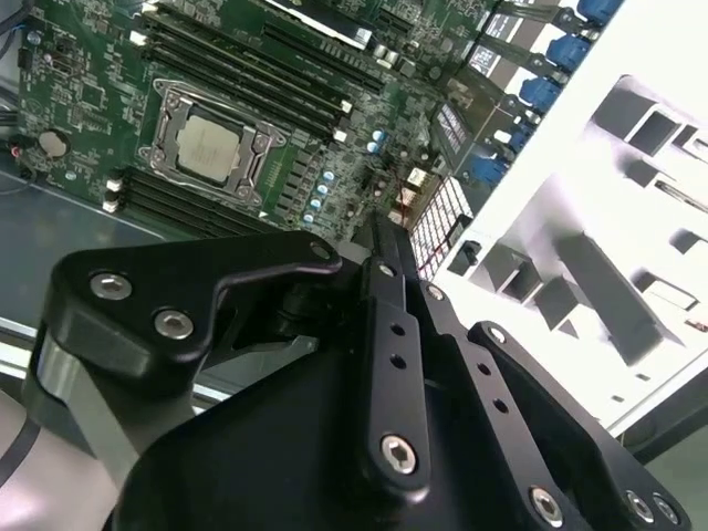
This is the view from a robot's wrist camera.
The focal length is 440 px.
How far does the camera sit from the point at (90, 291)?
Looks like 2.8 inches.
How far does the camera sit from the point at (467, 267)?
Looks like 8.4 inches.
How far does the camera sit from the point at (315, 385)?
Looks like 3.2 inches.
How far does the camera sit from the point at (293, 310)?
Looks like 4.4 inches.
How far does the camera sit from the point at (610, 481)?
Looks like 3.3 inches.
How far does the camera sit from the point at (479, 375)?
Looks like 3.6 inches.
